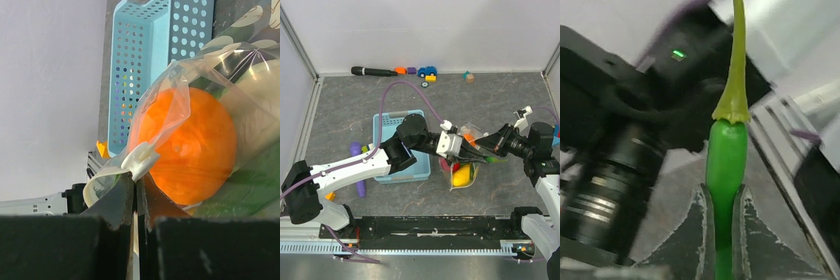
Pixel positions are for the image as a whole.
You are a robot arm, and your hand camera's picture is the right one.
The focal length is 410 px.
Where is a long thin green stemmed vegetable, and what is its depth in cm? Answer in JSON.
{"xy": [727, 157], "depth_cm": 13.0}
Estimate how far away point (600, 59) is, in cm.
25.9
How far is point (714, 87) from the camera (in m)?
0.26
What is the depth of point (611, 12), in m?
0.56
